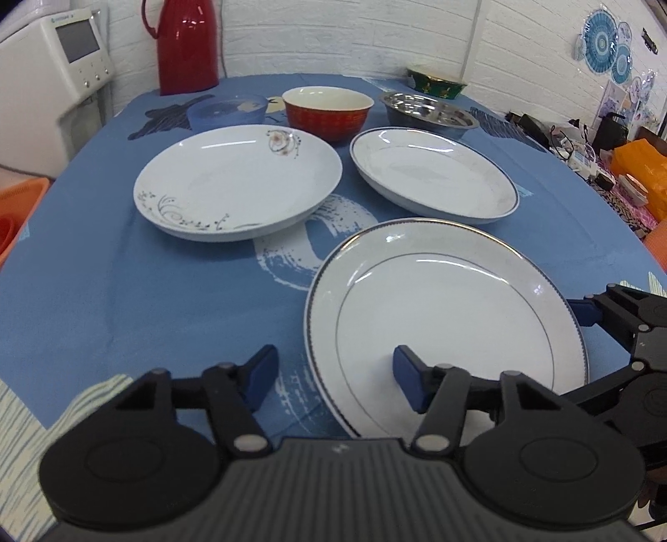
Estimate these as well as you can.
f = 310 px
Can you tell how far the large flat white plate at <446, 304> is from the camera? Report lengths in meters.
The camera is 0.194 m from the large flat white plate at <446, 304>.

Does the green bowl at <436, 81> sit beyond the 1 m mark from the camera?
Nope

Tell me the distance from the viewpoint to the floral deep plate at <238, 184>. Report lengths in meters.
Around 0.266 m.

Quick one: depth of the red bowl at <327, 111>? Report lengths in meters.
It's 0.292 m away.

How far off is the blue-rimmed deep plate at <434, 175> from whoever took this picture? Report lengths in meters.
It's about 0.318 m away.

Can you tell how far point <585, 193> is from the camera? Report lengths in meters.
Maybe 0.406 m.

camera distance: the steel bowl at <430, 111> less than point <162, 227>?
Nope

